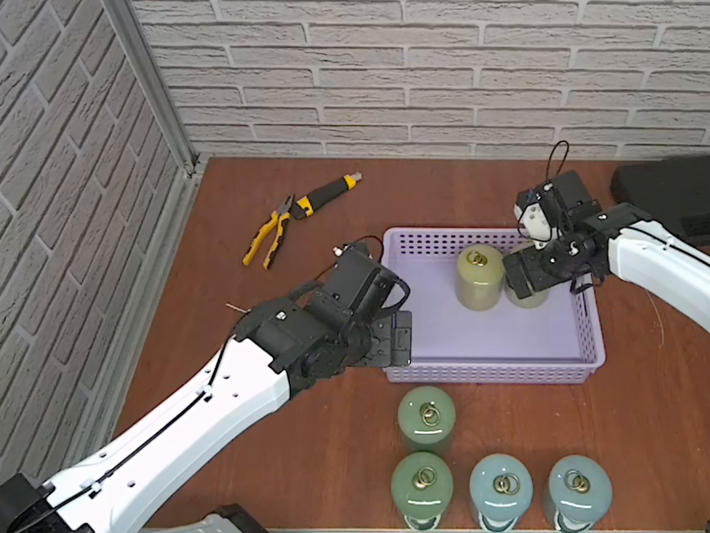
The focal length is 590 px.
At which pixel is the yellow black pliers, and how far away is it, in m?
(280, 215), 1.114 m
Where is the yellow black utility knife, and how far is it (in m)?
(305, 206), 1.128 m
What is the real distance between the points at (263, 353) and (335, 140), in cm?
79.2
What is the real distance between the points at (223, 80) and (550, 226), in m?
0.708
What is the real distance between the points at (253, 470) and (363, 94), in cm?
68.2
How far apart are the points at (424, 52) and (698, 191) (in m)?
0.575
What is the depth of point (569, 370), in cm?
88.1
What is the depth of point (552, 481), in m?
0.759
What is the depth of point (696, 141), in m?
1.230
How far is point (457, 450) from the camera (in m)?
0.872
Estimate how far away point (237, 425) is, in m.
0.491
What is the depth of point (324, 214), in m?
1.144
